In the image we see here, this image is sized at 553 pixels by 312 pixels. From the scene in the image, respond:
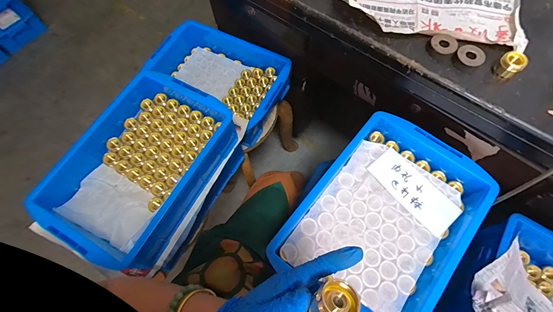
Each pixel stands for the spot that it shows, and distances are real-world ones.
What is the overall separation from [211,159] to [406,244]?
0.42 metres

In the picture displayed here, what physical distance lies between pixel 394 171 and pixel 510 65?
23.3cm

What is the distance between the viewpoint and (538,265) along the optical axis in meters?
0.60

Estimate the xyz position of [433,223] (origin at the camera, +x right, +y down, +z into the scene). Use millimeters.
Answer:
(273, 117, 493)

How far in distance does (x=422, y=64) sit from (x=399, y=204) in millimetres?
241

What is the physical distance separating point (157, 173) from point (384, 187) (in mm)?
446

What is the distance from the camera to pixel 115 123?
59.0 cm

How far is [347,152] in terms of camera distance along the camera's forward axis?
1.676ft

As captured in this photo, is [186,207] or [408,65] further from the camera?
[186,207]

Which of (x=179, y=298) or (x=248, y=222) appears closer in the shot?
(x=179, y=298)

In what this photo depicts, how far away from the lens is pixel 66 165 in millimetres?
550

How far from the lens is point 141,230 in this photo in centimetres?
47.4

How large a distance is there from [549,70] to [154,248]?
2.408 feet

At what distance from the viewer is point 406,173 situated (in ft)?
1.74

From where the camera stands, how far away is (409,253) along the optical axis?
477mm

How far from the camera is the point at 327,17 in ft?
1.62

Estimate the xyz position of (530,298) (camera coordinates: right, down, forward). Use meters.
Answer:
(0.497, 0.278, 0.556)

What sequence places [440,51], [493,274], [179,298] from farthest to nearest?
[493,274] > [440,51] > [179,298]

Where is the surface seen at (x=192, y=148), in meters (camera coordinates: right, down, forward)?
(-0.175, -0.016, 0.587)

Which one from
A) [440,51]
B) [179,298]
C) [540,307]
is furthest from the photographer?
[540,307]

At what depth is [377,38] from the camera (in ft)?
1.53

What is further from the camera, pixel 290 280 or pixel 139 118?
pixel 139 118

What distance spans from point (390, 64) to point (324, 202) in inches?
10.25
